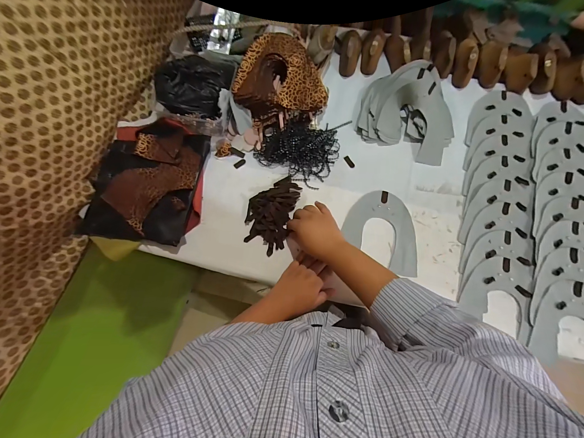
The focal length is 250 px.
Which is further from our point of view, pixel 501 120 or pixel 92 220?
pixel 501 120

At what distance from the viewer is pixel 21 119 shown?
0.373 m

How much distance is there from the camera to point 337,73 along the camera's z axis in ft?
2.046

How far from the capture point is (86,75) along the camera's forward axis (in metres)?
0.454

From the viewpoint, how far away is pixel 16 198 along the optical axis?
0.398 meters

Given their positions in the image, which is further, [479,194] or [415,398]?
[479,194]

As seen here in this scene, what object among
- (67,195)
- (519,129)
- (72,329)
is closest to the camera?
(67,195)

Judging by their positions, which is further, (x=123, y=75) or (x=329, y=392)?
(x=123, y=75)

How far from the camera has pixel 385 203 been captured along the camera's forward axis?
510mm

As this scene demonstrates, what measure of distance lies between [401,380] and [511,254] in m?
0.453

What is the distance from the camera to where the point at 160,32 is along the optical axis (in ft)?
1.927

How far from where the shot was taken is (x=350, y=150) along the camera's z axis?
0.554 m

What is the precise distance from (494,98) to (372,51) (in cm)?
30.5

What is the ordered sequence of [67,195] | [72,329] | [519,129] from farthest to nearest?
[72,329], [519,129], [67,195]

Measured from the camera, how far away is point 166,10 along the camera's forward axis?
58.3 centimetres

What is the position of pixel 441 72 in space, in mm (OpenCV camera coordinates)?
(353, -346, 590)

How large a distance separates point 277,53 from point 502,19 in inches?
34.17

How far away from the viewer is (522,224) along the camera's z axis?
1.597ft

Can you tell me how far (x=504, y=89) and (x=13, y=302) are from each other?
1.127 m

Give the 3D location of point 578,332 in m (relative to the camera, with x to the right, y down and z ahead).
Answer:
(0.492, 0.195, 0.428)

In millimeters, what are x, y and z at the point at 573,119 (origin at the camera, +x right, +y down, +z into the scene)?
(630, -222, 556)

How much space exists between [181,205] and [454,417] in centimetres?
48.0

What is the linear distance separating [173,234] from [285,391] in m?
0.392
